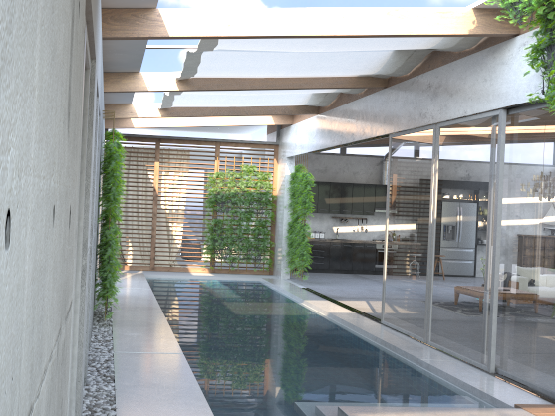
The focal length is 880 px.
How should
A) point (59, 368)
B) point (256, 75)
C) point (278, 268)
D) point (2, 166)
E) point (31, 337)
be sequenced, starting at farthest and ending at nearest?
1. point (278, 268)
2. point (256, 75)
3. point (59, 368)
4. point (31, 337)
5. point (2, 166)

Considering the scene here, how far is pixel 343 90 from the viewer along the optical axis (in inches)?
559

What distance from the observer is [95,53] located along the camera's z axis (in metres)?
5.27

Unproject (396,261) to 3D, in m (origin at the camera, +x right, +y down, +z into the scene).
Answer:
(1.63, 0.74, 12.30)

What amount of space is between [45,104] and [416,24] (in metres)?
7.65

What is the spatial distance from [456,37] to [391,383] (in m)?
3.81

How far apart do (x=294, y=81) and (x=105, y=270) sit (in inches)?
156

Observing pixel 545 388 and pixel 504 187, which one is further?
pixel 504 187

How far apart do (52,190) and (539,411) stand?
6.50 metres

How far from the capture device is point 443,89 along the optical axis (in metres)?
10.8

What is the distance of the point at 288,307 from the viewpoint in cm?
1490

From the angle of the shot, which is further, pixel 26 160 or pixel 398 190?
pixel 398 190

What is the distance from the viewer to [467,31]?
28.9 feet

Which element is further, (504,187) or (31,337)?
(504,187)

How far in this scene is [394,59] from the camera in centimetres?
1152

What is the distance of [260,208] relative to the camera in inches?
811

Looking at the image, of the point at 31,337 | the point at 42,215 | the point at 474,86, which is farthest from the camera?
the point at 474,86

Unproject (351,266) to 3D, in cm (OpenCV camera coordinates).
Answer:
(185, 147, 2241)

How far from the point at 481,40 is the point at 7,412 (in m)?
9.38

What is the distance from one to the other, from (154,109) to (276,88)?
14.7ft

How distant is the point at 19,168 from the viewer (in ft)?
3.48

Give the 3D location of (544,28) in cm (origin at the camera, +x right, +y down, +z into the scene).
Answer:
(236, -159, 796)

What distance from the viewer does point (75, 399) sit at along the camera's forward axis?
214 inches
